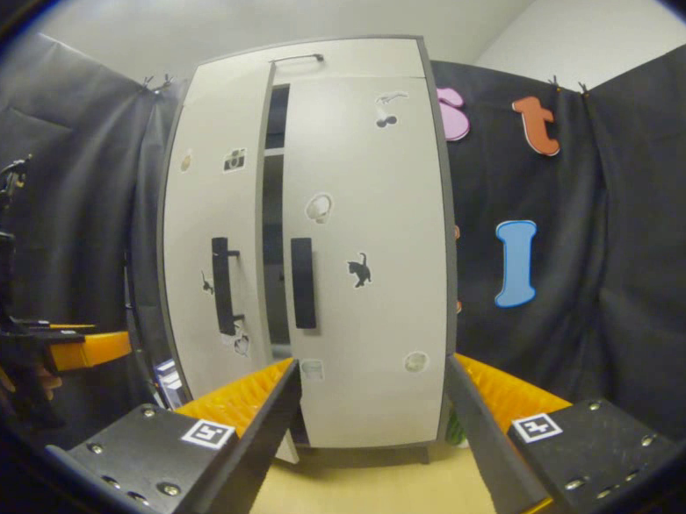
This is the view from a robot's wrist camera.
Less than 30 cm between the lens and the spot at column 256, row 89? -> Nope
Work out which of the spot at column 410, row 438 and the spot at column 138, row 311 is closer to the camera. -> The spot at column 410, row 438
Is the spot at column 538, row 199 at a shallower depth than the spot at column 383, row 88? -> Nope
